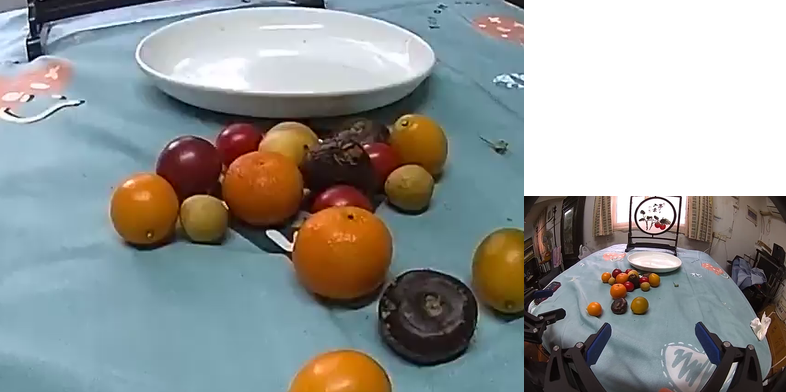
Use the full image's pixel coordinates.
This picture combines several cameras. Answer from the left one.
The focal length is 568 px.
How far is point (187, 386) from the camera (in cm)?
22.7
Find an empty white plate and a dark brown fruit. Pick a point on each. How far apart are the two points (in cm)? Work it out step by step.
Empty white plate: at (285, 59), depth ~ 50.0 cm
Dark brown fruit: at (428, 315), depth ~ 23.1 cm
Difference in the image plane ~ 22.7 cm
Depth difference = 50.0 - 23.1 = 26.9 cm
Distance = sqrt(difference in the image plane**2 + depth difference**2) = sqrt(22.7**2 + 26.9**2) = 35.2 cm
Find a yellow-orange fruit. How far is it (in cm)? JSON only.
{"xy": [511, 270], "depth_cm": 23.7}
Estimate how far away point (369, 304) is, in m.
0.261
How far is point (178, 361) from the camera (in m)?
0.237
